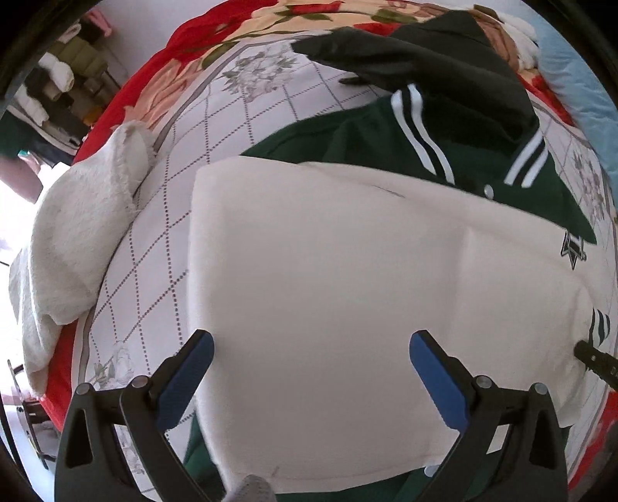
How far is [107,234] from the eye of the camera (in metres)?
0.194

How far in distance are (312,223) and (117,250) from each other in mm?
259

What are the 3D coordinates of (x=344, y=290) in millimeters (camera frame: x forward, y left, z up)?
(132, -20, -17)

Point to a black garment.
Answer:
[444, 66]

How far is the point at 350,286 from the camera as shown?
0.435ft

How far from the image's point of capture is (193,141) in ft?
0.847

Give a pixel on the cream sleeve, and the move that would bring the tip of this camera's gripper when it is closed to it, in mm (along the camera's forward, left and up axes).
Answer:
(348, 294), offset (1, -22, 16)

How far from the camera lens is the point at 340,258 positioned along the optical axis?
5.37 inches

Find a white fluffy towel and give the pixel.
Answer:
[73,239]

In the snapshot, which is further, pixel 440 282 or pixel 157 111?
pixel 157 111

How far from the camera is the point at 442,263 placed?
0.133 m

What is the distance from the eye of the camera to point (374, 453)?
0.352ft

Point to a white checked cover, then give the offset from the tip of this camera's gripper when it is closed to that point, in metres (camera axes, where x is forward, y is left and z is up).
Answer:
(162, 247), offset (0.092, 0.160, 0.050)

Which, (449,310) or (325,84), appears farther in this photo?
(325,84)

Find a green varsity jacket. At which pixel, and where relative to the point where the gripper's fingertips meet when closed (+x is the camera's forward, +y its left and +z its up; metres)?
(371, 139), offset (0.058, -0.056, 0.144)

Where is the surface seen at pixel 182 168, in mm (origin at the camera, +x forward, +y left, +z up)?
(248, 158, 116)

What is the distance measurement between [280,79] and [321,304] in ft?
1.069

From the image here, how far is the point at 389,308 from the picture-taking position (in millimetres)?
129

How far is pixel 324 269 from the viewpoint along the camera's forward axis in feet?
0.445

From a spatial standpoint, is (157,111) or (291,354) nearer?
(291,354)

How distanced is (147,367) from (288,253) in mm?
207
